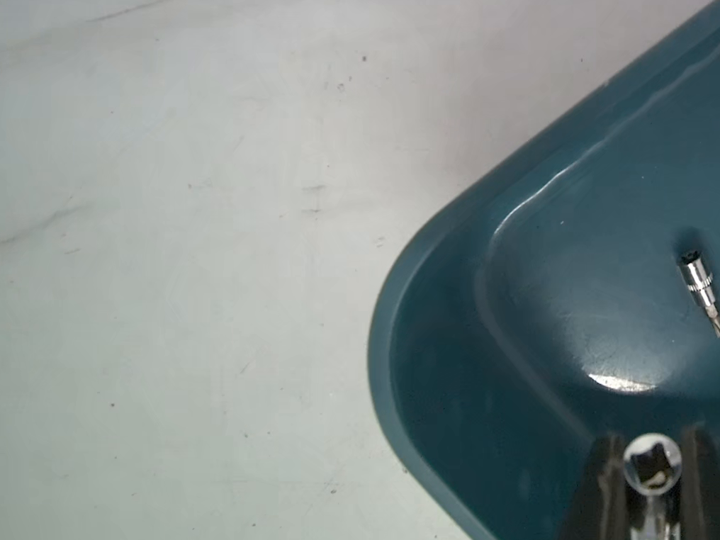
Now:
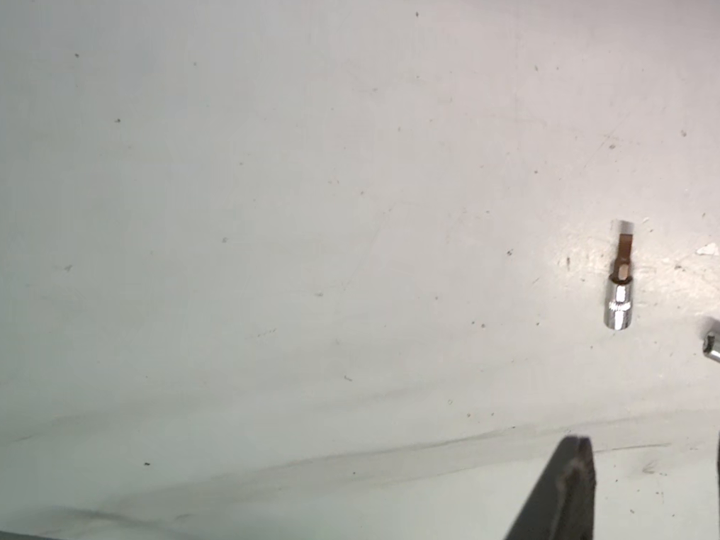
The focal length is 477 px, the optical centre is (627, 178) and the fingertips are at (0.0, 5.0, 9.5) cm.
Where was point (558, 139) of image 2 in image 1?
[275, 493]
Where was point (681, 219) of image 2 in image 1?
out of view
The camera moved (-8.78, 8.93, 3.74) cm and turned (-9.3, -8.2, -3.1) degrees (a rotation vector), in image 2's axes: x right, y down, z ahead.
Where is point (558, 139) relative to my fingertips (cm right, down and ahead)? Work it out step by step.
In image 1: (275, 493)
Lens distortion: small, but non-square pixels can throw off triangulation
Depth: about 18.3 cm
Right of the camera = (x - centre x) * depth / focal length = (558 - 627) * 18.3 / 477 = -2.6 cm
Down from the camera = (y - centre y) * depth / focal length = (139 - 178) * 18.3 / 477 = -1.5 cm
From the fingertips = (right, down, depth) - fingertips = (-2.6, -1.5, 18.3) - (0.0, 5.0, 9.5) = (-2.6, -6.5, 8.8) cm
Between the fingers? no
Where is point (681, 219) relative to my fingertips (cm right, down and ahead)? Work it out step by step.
In image 1: out of view, so can't triangulate
Depth: about 19.5 cm
Right of the camera = (x - centre x) * depth / focal length = (681 - 627) * 19.5 / 477 = 2.2 cm
Down from the camera = (y - centre y) * depth / focal length = (219 - 178) * 19.5 / 477 = 1.7 cm
From the fingertips = (right, down, depth) - fingertips = (2.2, 1.7, 19.5) - (0.0, 5.0, 9.5) = (2.2, -3.3, 10.0) cm
Between the fingers? no
